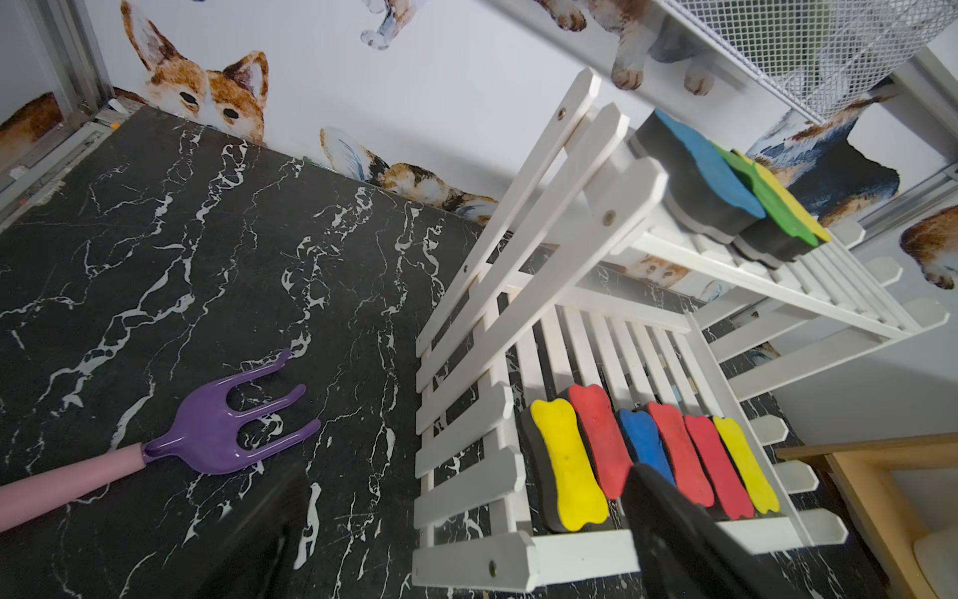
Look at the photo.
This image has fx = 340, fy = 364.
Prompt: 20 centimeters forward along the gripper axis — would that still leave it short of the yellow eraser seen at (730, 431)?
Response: No

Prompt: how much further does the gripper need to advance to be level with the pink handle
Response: Roughly 8.5 centimeters

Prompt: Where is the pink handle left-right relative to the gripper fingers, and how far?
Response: Left by 23.8 centimeters

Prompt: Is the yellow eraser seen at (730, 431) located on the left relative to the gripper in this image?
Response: No

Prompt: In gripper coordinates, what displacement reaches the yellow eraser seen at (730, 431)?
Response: Right by 23.6 centimeters, down by 15.2 centimeters, forward by 15.3 centimeters

